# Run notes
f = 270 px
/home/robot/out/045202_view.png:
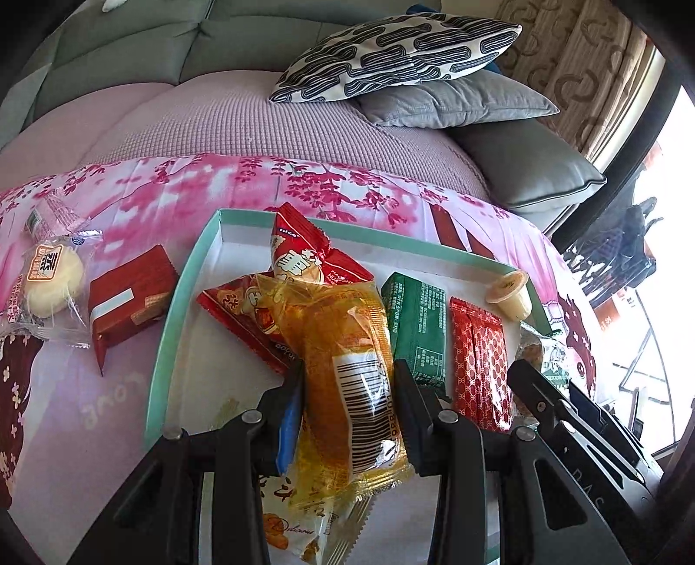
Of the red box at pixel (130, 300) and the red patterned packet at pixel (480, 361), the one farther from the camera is the red patterned packet.
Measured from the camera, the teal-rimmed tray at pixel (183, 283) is 12.7 centimetres away.
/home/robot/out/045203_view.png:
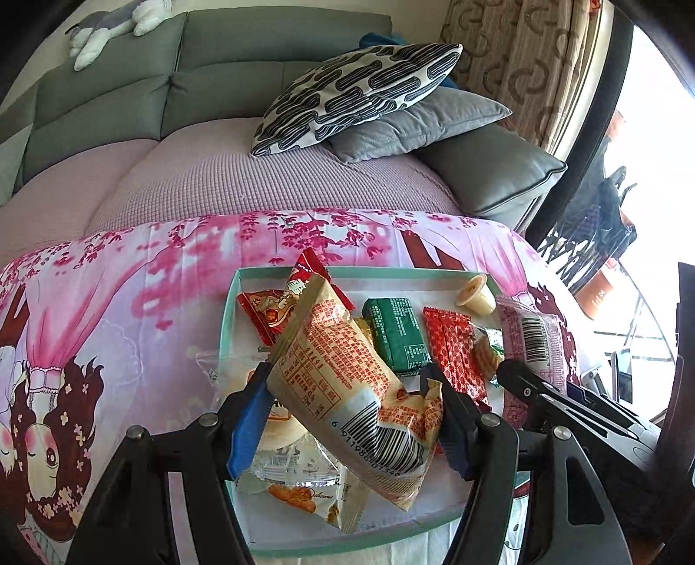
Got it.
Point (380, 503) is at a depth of 15.0 centimetres.
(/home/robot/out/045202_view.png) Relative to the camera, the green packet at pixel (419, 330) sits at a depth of 15.3 centimetres.
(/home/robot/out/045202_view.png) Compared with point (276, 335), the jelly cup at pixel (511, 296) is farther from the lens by 8.4 centimetres.
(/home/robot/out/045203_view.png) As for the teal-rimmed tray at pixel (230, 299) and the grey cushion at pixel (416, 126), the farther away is the grey cushion.
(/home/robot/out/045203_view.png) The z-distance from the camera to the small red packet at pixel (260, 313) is 20.8 centimetres.
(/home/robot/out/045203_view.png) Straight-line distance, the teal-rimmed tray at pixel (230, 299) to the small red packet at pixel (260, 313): 3.0 centimetres.
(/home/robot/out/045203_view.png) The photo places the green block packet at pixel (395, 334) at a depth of 21.6 centimetres.
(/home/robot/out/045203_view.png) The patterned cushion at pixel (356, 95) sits 35.2 centimetres from the camera.
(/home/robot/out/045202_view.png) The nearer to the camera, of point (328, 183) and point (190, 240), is point (190, 240).
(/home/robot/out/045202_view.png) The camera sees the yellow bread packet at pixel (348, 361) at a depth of 9.3 centimetres.
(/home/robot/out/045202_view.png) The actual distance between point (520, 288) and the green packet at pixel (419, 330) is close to 11.7 centimetres.
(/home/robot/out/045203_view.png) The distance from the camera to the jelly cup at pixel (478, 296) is 26.4 centimetres.
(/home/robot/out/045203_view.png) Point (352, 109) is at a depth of 37.0 centimetres.
